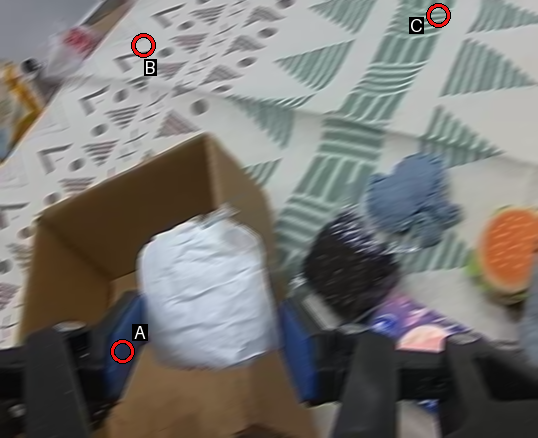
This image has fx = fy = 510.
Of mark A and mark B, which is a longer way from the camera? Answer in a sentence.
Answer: Between mark B and mark A, the one that lies farther from the camera is mark B.
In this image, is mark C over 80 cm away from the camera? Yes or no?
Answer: No.
